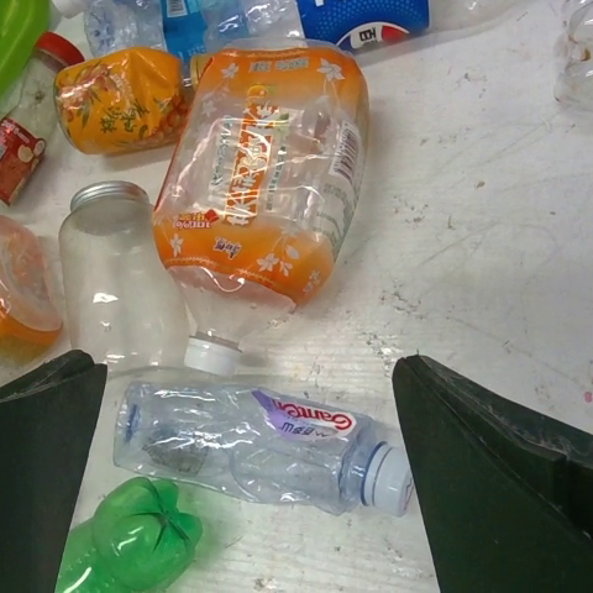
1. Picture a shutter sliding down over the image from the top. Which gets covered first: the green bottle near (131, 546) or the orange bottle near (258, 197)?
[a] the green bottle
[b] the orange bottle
b
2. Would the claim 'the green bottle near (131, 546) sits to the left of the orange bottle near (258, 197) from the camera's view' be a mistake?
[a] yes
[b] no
b
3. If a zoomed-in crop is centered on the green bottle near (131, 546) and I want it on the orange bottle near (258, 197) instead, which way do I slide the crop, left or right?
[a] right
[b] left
a
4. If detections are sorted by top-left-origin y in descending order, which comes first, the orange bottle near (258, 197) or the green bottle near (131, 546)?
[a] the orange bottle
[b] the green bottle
b
